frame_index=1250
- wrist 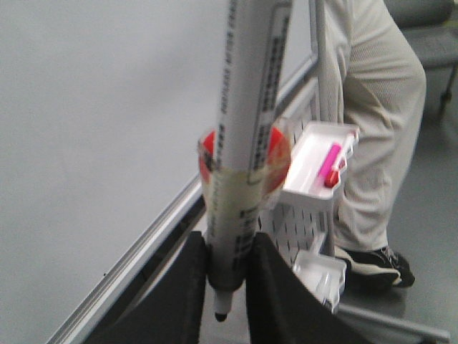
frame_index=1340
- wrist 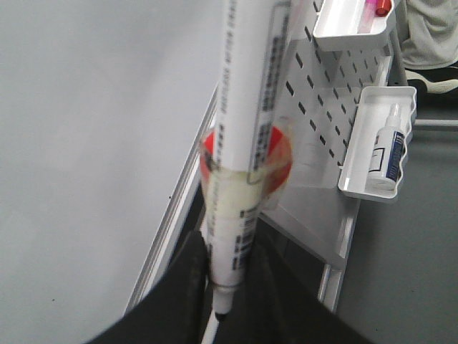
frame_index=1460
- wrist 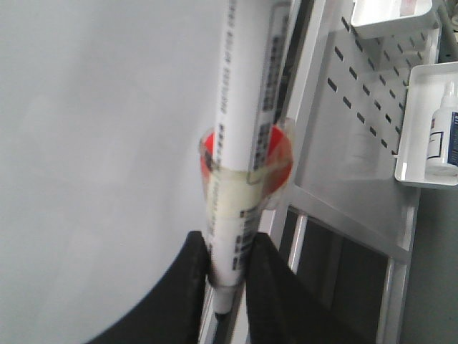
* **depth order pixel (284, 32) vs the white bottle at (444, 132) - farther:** white bottle at (444, 132)
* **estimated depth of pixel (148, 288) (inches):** 8.5
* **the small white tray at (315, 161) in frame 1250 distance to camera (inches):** 21.7
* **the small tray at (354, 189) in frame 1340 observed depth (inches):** 21.7
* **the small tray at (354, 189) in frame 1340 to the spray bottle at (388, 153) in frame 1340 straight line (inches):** 2.9
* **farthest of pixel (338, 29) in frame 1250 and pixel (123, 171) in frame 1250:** pixel (338, 29) in frame 1250
